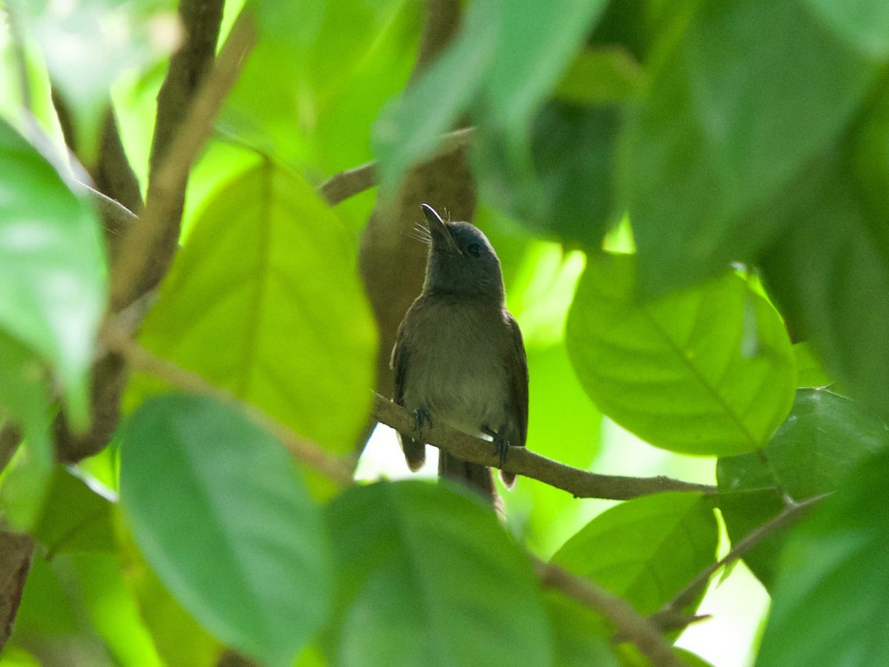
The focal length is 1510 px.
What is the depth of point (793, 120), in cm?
47.1
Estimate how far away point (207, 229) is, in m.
0.53
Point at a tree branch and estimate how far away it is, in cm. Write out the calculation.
Pixel: (530, 462)
Edges: (376, 419), (715, 490)
Size in pixels = sqrt((715 - 376)^2 + (490 - 419)^2) = 346 px
Actual size: about 16.2 cm
Depth = focal length * actual size / size in pixels = 1510 * 16.2 / 346 = 70.7 cm
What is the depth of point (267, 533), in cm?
49.2
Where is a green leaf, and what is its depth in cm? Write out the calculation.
Pixel: (271, 307)
Edges: (218, 193), (341, 449)
Size in pixels = sqrt((341 - 218)^2 + (449 - 193)^2) = 284 px
Actual size: about 10.0 cm
Depth = focal length * actual size / size in pixels = 1510 * 10.0 / 284 = 53.2 cm
